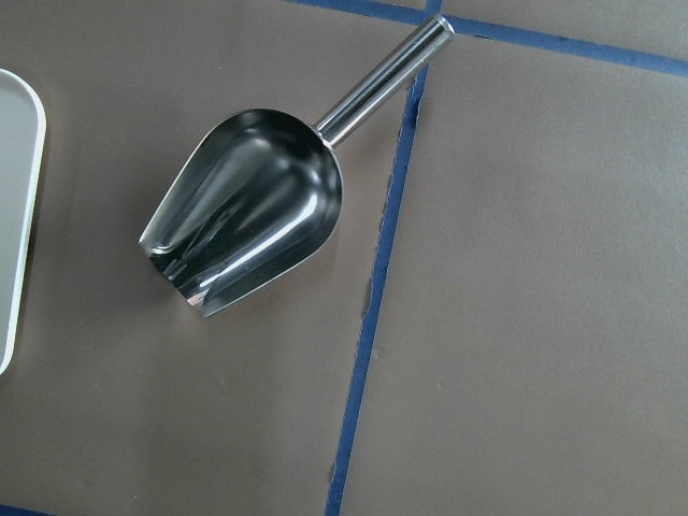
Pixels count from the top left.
How far away from the viewer does pixel (497,361) sit (mm)? Just the number.
Answer: 347
What is the Euclidean distance between pixel (512,259) and pixel (307,102) (mm)? Just the number.
Answer: 175
Please tell me the depth of pixel (85,73) as seen from the camera. Answer in mm. Just the number.
Answer: 337
How far is pixel (185,218) away from pixel (85,73) (mm)? Just the number.
Answer: 126
Q: distance between pixel (194,111) and pixel (517,187) (mm)? Just the number.
Answer: 226
Find the distance between pixel (194,111) and the camera. Answer in mm. Just the number.
Answer: 338
How far from the camera would you say pixel (517,187) is (mm)? Just the number.
Answer: 337
What's the distance to pixel (307,102) from the camera position (mm)? Just the number.
Answer: 336
